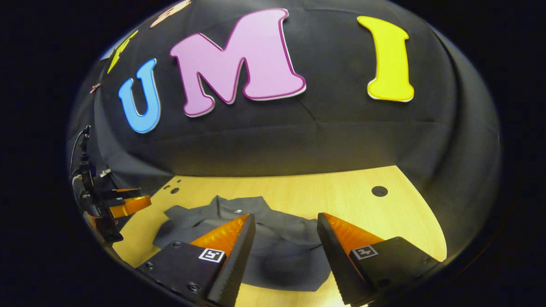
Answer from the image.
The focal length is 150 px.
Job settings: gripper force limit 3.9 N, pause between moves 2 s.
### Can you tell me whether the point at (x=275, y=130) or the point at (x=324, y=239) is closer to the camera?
The point at (x=324, y=239).

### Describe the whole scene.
A wide, rounded view shows a gripper with two orange and black fingers over a light wooden table with dark grey cloth-like material on it. Behind the table is a black backdrop with large colourful letters, including a blue U, a pink-purple M and a yellow I. Another piece of black and orange equipment is visible at the left.

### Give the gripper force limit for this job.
3.9 N

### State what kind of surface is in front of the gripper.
It is a light, wood-look tabletop.

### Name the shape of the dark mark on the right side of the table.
It is round.

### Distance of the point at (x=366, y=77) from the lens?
~0.258 metres.

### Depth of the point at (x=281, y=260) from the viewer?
~0.226 metres.

